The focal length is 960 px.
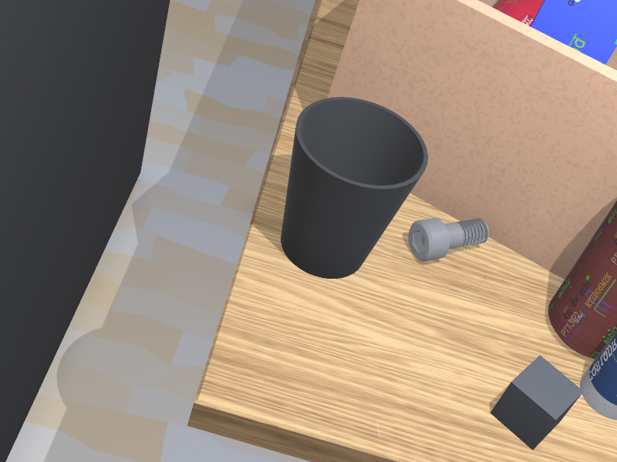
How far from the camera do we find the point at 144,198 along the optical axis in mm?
1653

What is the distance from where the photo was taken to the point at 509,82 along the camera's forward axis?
26.58 inches

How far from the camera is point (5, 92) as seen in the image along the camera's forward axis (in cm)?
77.6

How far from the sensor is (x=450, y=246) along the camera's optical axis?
716 mm

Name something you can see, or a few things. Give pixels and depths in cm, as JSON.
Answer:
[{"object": "bolt", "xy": [444, 237], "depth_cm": 70.3}, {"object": "cup", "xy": [338, 205], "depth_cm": 62.0}]

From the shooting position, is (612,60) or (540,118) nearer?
(540,118)

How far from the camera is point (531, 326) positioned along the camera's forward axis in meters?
0.701

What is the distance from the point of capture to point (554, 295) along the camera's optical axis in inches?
27.83

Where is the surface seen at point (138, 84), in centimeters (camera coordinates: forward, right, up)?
(139.5, -24.7, 21.4)

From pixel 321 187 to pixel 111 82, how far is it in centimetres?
65.0

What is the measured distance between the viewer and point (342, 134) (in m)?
0.679

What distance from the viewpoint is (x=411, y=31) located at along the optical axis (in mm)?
691

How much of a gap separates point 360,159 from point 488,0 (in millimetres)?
415

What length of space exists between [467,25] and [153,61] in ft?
2.878

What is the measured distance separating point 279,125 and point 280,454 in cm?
52.3

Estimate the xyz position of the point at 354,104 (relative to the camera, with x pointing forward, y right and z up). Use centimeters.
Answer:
(66.5, 3.2, 8.8)

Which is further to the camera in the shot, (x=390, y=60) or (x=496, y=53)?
(x=390, y=60)

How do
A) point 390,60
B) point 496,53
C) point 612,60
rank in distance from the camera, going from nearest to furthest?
point 496,53 → point 390,60 → point 612,60
